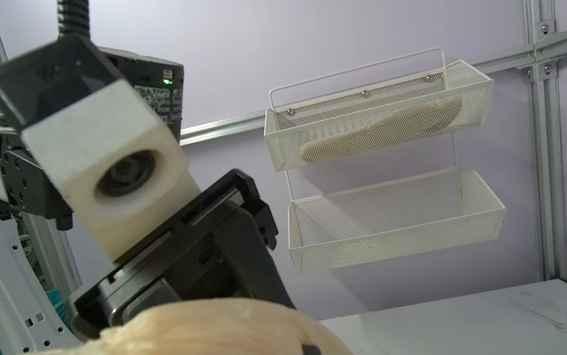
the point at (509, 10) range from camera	20.5 inches.
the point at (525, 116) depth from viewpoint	21.2 inches.
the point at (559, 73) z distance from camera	19.6 inches.
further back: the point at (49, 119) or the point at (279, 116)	The point at (279, 116).
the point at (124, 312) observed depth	4.9 inches.
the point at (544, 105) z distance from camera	20.3 inches.
